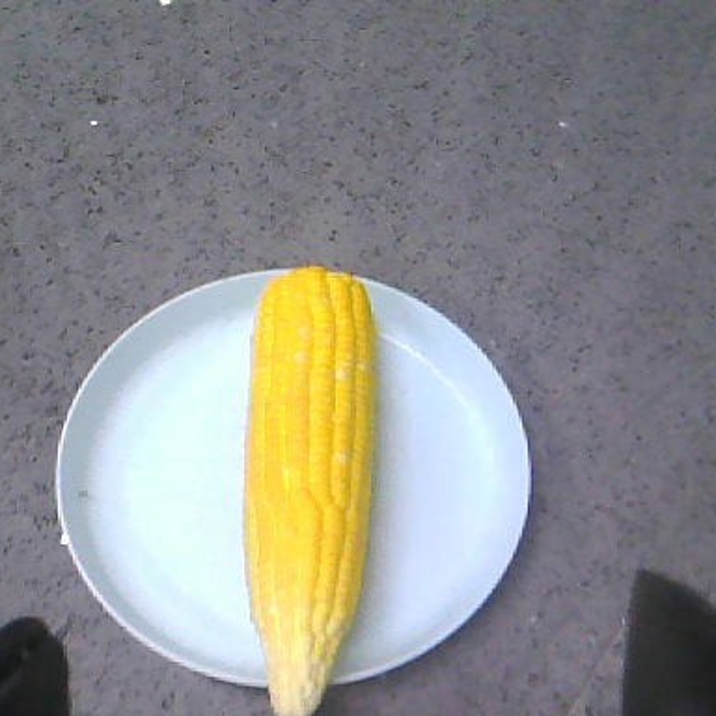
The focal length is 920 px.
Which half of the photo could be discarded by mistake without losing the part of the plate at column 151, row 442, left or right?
right
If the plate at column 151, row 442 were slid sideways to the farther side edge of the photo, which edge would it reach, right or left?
right
